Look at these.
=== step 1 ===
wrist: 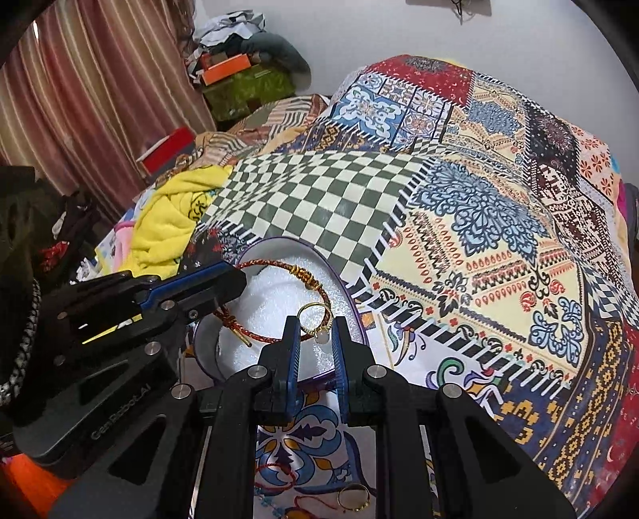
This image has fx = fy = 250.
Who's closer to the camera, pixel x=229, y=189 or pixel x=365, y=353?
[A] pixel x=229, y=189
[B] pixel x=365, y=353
[B] pixel x=365, y=353
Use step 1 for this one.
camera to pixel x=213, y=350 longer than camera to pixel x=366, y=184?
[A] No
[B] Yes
[A] No
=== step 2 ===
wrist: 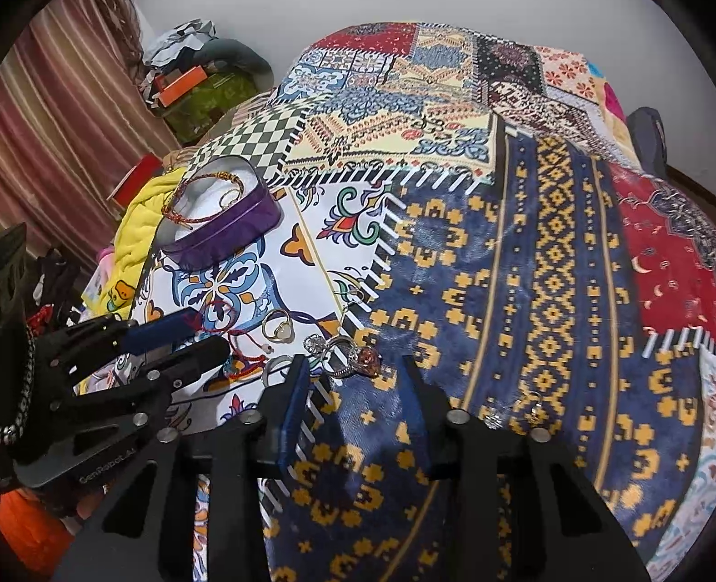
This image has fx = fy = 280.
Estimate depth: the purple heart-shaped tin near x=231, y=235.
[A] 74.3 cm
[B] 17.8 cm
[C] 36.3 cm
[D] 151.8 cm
[B] 17.8 cm
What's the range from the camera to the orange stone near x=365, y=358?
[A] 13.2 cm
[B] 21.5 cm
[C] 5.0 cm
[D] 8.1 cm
[A] 13.2 cm
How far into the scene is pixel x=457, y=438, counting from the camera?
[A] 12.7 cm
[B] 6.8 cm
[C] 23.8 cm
[B] 6.8 cm
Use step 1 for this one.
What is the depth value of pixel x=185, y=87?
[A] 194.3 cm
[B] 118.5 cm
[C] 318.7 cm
[B] 118.5 cm
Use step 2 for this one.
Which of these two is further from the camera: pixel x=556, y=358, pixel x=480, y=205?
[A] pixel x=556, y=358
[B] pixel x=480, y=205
[B] pixel x=480, y=205
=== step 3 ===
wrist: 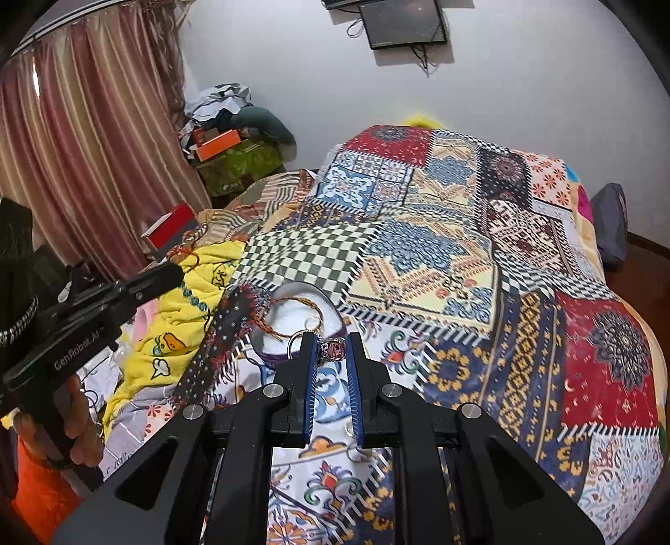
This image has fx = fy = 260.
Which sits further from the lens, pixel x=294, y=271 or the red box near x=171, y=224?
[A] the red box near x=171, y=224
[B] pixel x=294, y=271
[A] the red box near x=171, y=224
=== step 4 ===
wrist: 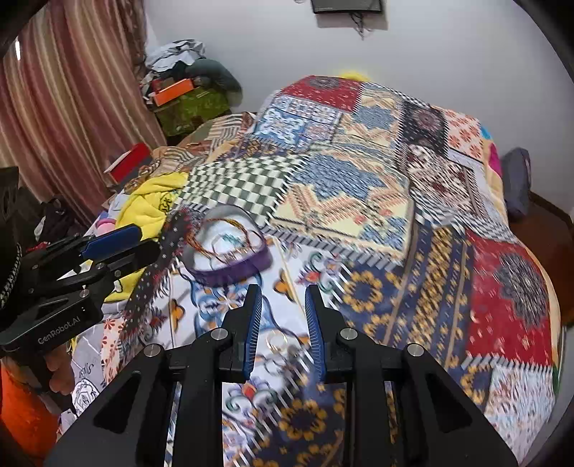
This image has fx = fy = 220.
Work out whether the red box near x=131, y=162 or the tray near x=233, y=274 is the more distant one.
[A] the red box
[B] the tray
[A] the red box
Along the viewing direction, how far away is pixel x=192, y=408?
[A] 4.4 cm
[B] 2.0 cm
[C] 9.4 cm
[A] 4.4 cm
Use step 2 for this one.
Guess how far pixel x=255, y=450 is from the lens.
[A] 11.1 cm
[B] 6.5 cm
[B] 6.5 cm
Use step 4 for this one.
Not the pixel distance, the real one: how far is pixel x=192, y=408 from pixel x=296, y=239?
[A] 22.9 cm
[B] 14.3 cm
[A] 22.9 cm
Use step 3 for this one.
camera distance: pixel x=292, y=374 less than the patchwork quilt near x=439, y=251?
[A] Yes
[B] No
[A] Yes
